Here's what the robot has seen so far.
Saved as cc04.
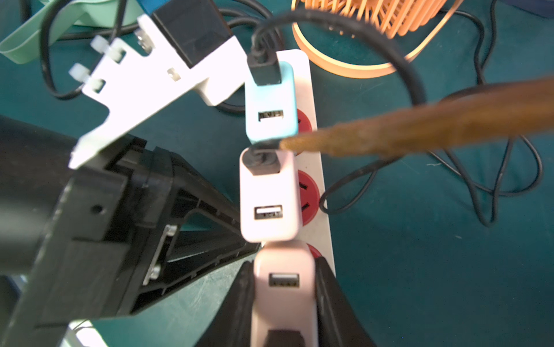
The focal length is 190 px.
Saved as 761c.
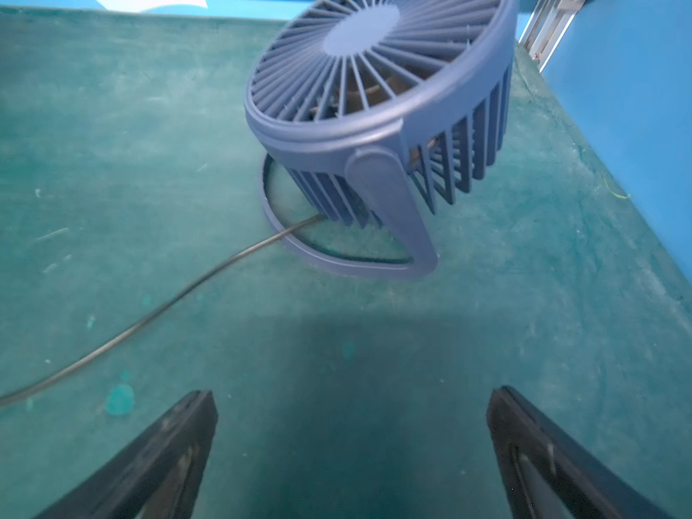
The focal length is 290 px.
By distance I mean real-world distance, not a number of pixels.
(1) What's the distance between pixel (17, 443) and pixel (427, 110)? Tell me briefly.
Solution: Roughly 8.4 in in a straight line.
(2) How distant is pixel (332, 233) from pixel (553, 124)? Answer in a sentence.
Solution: I'd say 9.7 in.
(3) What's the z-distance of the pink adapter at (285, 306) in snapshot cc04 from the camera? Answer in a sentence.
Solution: I'd say 3.0 in.
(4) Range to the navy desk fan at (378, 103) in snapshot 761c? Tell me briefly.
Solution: Close to 4.2 in.
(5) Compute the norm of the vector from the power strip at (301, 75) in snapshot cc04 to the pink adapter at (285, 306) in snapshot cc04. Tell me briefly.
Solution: Roughly 6.9 in in a straight line.
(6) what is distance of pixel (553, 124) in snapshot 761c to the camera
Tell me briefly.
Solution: Estimated at 10.8 in.
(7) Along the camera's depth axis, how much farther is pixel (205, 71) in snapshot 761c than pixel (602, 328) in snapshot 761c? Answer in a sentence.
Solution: It's 3.8 in deeper.
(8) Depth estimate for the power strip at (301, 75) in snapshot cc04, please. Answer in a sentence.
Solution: It's about 7.4 in away.
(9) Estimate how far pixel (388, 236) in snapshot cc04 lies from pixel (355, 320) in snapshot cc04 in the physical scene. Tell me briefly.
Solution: Looks like 4.3 in.
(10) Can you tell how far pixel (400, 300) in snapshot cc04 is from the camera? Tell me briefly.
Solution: 5.7 in.
